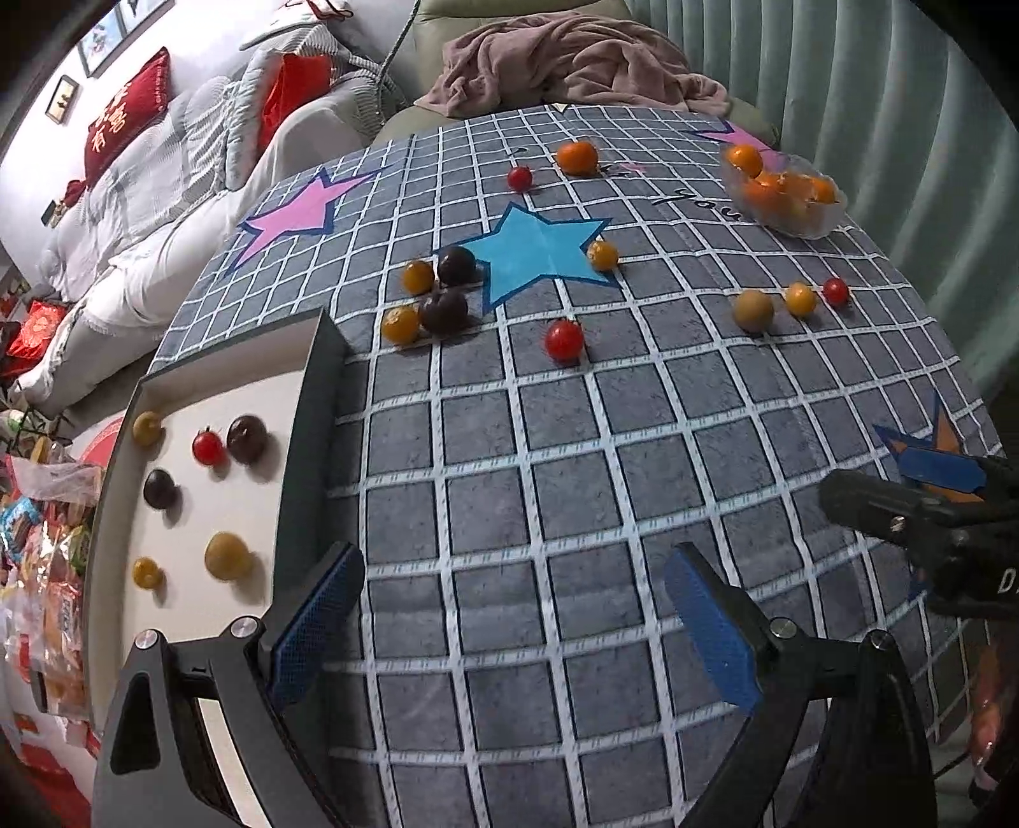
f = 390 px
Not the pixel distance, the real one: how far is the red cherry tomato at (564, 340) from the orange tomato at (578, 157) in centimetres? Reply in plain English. Straight line: 23.1 cm.
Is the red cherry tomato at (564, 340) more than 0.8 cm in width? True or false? True.
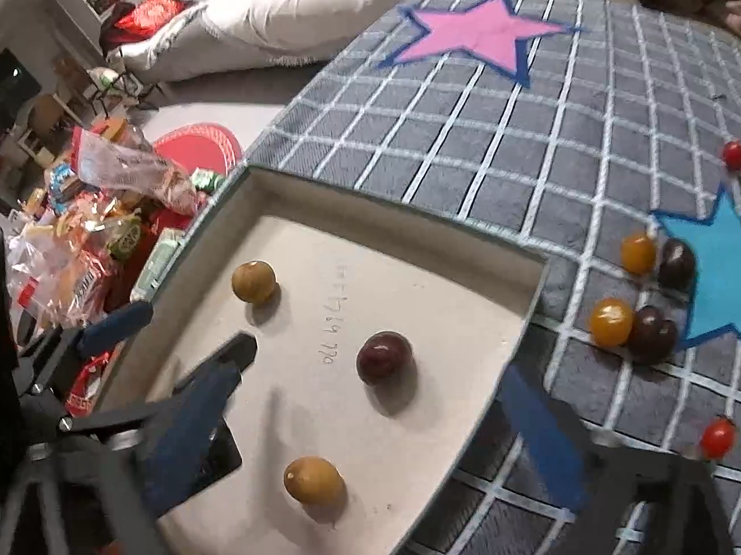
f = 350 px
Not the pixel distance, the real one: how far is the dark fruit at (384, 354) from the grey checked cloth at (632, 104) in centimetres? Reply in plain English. Straight line: 27.4 cm.
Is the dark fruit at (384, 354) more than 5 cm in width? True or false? False.
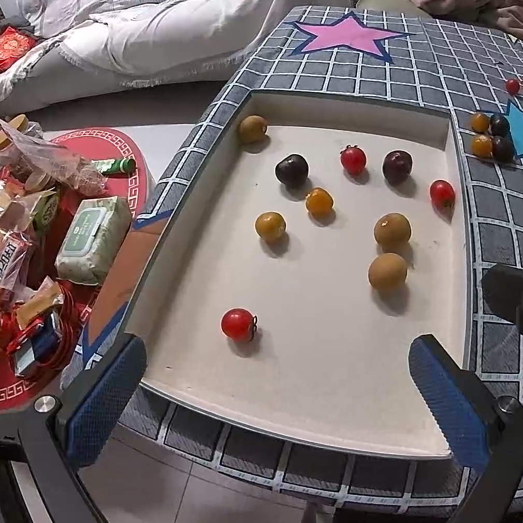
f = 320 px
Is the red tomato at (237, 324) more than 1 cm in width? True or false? True.
